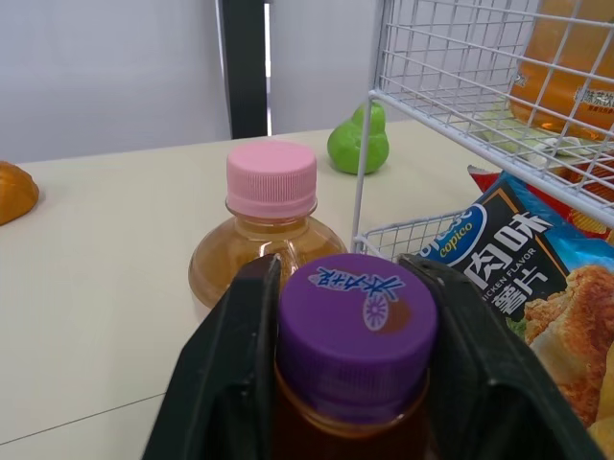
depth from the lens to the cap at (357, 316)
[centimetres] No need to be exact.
About 7cm from the camera.
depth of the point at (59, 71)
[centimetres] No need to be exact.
About 56cm from the camera.
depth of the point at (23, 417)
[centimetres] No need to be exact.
About 21cm from the camera.
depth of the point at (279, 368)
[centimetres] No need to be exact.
About 7cm from the camera.
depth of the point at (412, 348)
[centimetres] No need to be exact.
About 6cm from the camera.
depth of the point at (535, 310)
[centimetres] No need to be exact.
About 17cm from the camera.
